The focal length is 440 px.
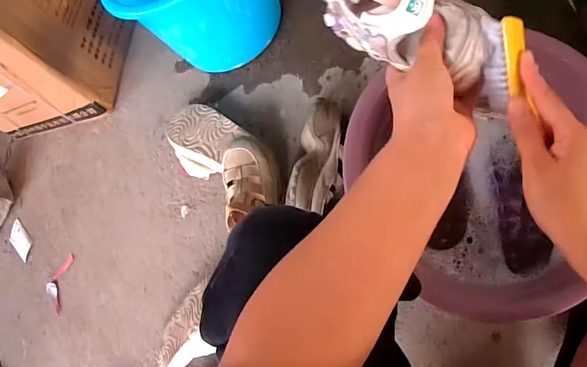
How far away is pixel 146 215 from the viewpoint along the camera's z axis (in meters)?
0.913

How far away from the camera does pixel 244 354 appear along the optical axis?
0.843 ft

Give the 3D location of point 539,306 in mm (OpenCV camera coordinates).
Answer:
(340, 175, 528)

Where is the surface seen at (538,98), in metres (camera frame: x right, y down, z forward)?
(0.164, -0.060, 0.260)

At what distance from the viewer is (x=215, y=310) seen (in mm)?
324

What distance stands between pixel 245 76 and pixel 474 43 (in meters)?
0.699

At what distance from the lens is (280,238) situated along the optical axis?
0.314 metres

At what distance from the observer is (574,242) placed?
23.6 cm

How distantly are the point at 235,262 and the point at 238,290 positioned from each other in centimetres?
2.0

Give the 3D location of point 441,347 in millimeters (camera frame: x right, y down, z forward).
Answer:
(243, 281, 679)

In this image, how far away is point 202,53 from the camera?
0.855 metres

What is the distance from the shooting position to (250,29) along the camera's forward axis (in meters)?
0.820

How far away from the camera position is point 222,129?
863 millimetres

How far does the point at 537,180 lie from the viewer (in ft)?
0.824
